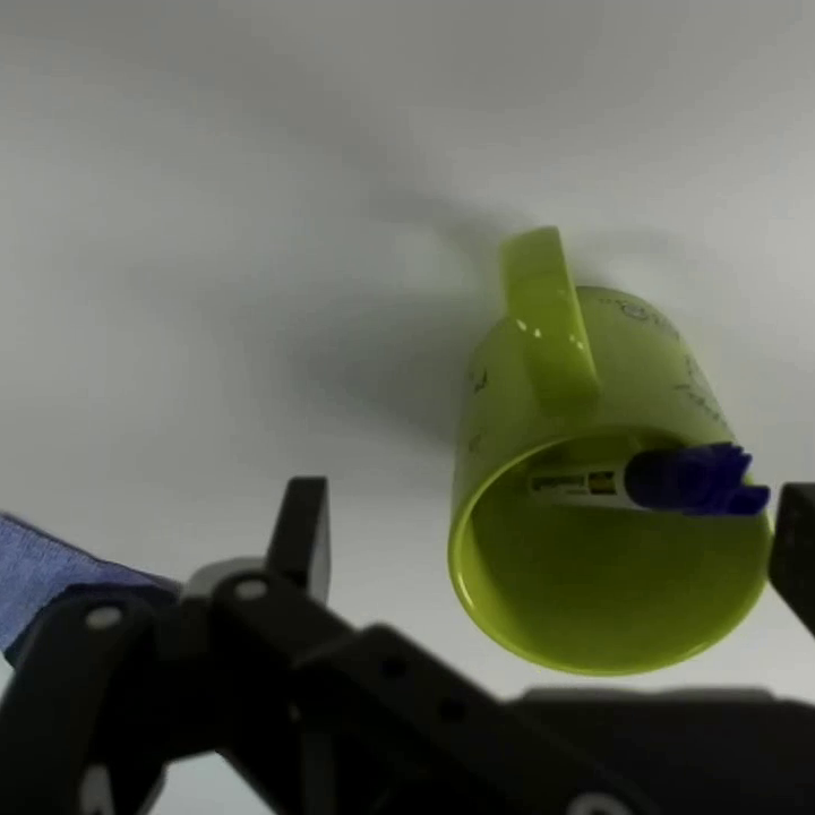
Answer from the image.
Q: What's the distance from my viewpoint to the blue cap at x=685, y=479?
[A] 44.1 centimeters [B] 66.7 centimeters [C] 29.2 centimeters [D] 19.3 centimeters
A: [D]
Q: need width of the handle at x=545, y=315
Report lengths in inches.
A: 0.6 inches
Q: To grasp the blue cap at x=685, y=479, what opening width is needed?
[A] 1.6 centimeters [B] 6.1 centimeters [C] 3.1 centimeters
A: [A]
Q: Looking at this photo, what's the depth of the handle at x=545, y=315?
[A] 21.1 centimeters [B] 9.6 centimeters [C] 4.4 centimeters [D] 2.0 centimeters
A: [A]
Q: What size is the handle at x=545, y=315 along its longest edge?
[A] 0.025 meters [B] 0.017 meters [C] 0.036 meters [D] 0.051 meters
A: [D]
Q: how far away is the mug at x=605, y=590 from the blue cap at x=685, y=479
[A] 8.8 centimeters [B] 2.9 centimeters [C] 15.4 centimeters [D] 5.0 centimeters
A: [A]
